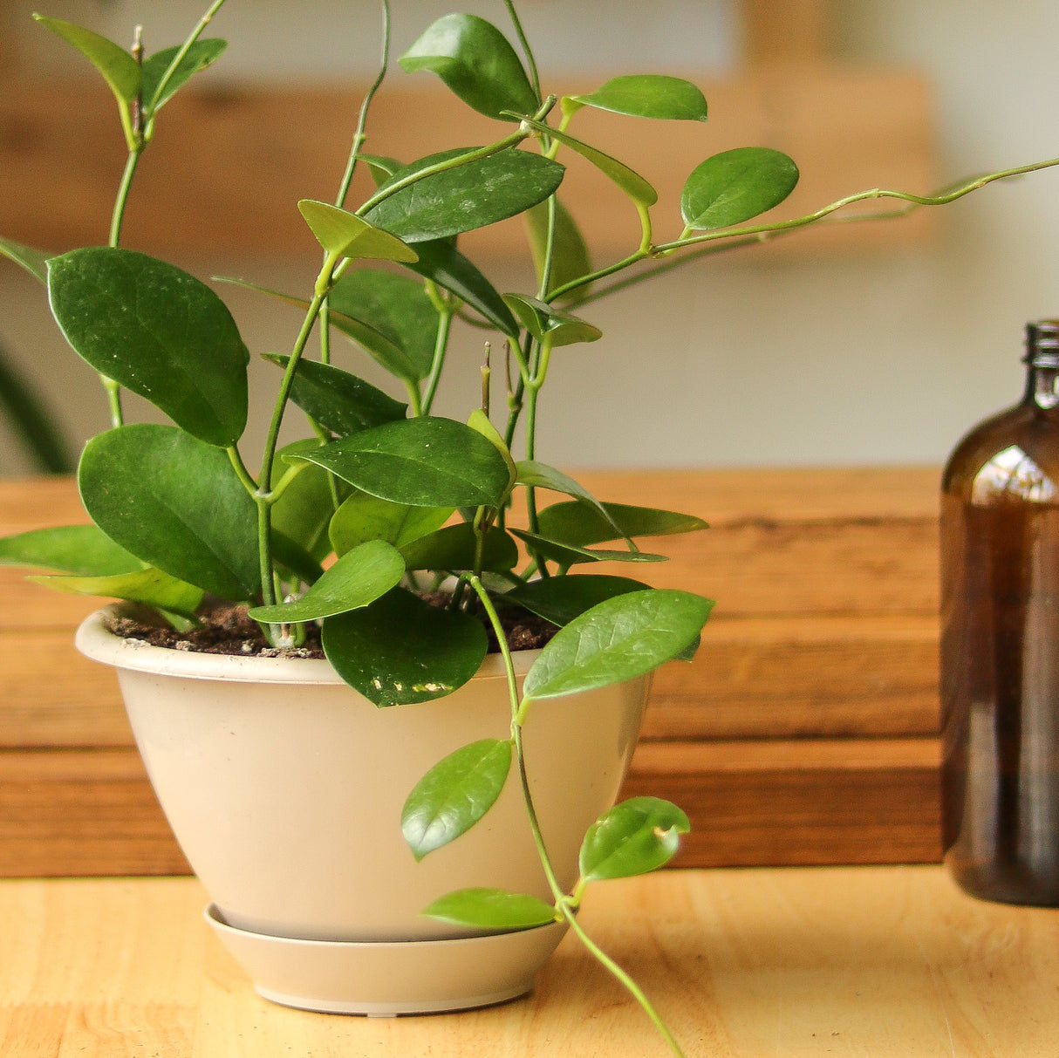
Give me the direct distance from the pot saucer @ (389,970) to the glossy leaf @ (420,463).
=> Looks like 16.4 cm.
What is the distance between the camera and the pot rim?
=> Roughly 52.5 cm from the viewpoint.
